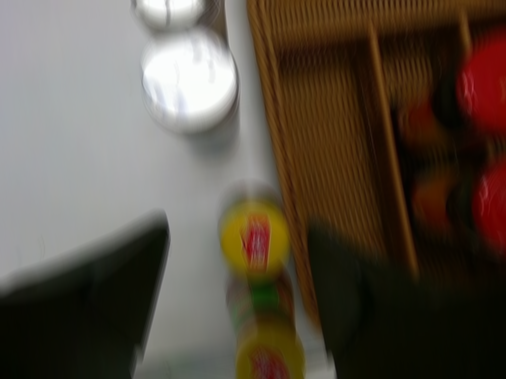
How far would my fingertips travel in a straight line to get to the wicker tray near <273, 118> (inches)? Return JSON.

{"answer_in": 6}

